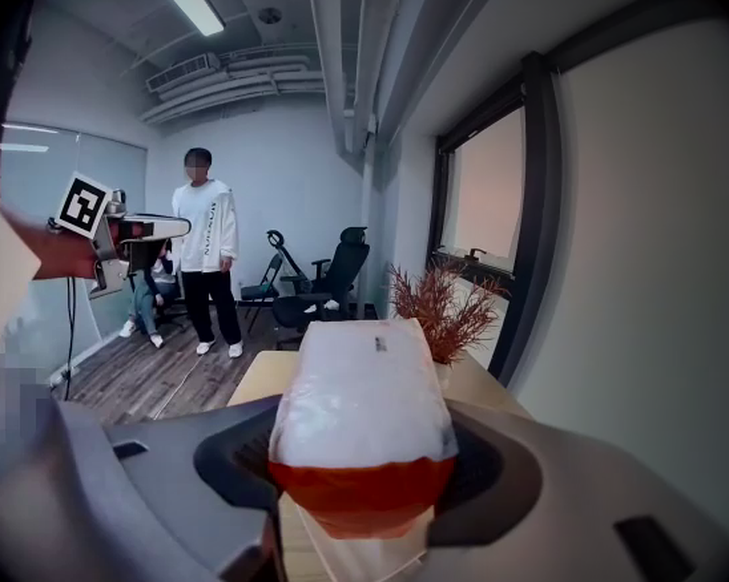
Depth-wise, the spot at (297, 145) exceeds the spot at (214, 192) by 0.89 m.
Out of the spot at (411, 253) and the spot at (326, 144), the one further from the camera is the spot at (326, 144).
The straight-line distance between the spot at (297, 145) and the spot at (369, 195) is 1.21 m.
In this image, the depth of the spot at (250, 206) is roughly 2.26 m.
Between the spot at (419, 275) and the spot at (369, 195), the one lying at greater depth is the spot at (369, 195).
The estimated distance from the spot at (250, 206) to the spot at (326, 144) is 1.20 m.
